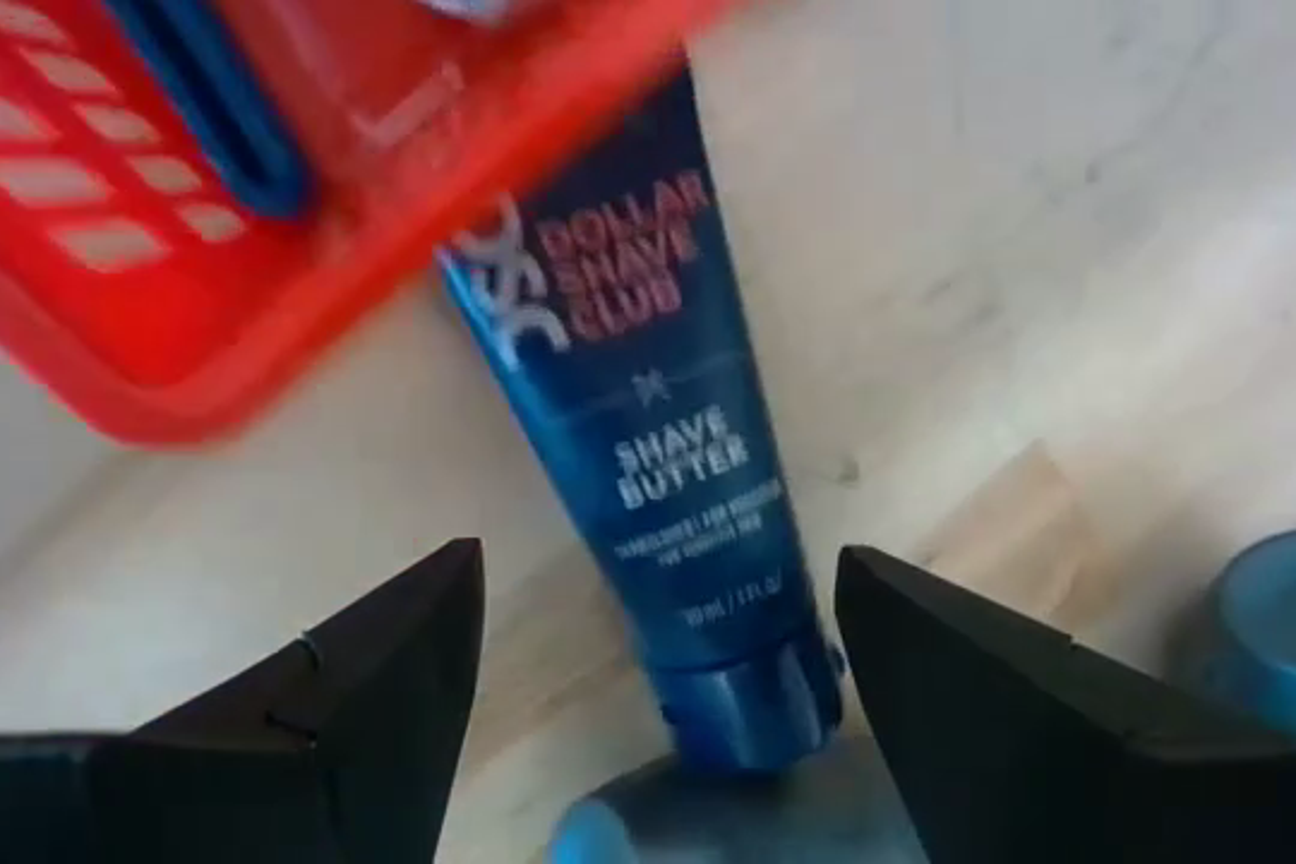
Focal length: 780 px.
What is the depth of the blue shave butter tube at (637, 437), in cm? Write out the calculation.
True size ≈ 3.3 cm
Opposite edges: (540, 462), (766, 406)
Size in pixels = √((766 − 540)² + (462 − 406)²) = 233 px
Distance = focal length × true size ÷ size in pixels = 780 × 3.3 ÷ 233 = 11.0 cm
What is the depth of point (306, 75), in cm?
10.2
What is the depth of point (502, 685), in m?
0.133
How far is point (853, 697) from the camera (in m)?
0.142
